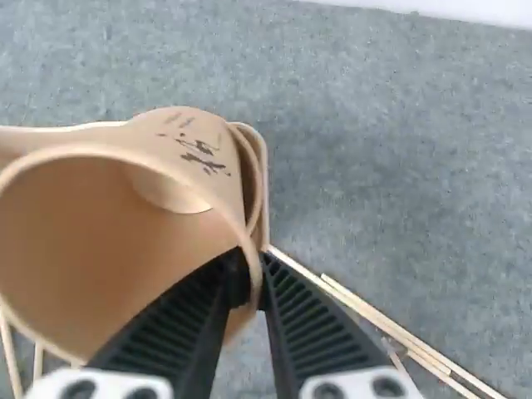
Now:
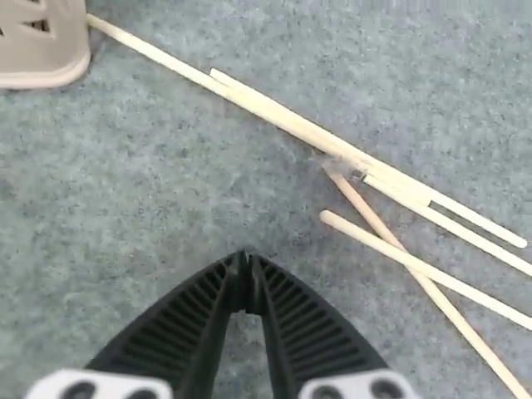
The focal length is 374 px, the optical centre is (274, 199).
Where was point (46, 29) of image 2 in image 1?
hidden
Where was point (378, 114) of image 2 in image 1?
[427, 303]
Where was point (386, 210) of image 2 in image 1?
[419, 374]
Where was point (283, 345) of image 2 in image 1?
on the gripper
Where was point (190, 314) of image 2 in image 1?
on the gripper
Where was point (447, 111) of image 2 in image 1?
[482, 303]
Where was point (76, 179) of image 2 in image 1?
[246, 336]
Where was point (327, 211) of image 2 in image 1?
hidden
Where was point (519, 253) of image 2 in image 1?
out of view
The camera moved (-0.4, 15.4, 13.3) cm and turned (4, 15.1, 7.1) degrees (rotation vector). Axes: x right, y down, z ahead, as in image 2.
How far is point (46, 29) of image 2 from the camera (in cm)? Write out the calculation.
Same point in image 1: hidden, so can't triangulate
Estimated depth: about 14.8 cm
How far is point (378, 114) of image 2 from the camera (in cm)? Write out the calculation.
Same point in image 1: (427, 303)
Lens distortion: small
Corrected for the turn = (427, 303) rotated by (-4, -15.1, -7.1) degrees = (335, 310)
Disparity in y = 310 - 114 = 196 px
Pixels from centre = 310 - 199 = 111 px
Depth = (focal length * move down - pixels from centre * move ahead) / disparity = (374 * 15.4 - 111 * 13.3) / 196 = (5759.6 - 1476.3) / 196 = 4283.3 / 196 = 21.9 cm
